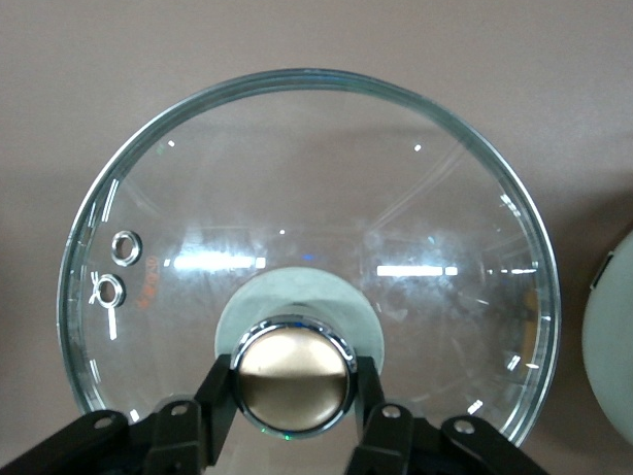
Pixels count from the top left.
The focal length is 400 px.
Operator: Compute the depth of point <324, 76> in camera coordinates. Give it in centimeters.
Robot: It's roughly 18.5 cm from the lens.
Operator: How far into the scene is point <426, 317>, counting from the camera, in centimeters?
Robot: 26.6 cm.
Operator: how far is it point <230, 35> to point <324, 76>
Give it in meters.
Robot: It comes to 0.179 m.
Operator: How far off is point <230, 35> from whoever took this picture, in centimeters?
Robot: It's 32.3 cm away.
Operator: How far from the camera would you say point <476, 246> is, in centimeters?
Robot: Approximately 25.7 cm.
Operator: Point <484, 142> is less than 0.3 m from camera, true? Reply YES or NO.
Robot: YES
